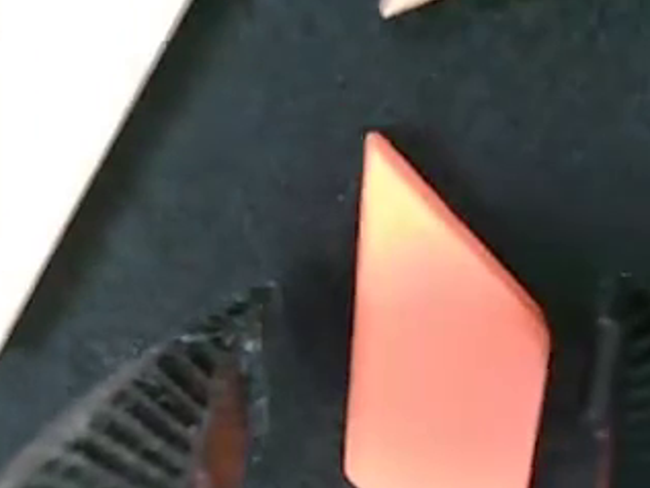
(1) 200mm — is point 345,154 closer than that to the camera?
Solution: Yep
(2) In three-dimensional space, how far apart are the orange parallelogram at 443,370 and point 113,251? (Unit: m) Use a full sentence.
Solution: Measured in 3D, the distance from the orange parallelogram at 443,370 to point 113,251 is 0.046m.
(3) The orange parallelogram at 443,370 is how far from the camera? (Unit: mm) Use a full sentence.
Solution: In this image, the depth of the orange parallelogram at 443,370 is roughly 118mm.
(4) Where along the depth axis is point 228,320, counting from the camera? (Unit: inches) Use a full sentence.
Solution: Point 228,320 has a depth from the camera of 4.8in.
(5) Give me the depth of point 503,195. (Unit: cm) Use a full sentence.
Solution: The camera sees point 503,195 at a depth of 11.8cm.
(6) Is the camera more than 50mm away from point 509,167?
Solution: Yep
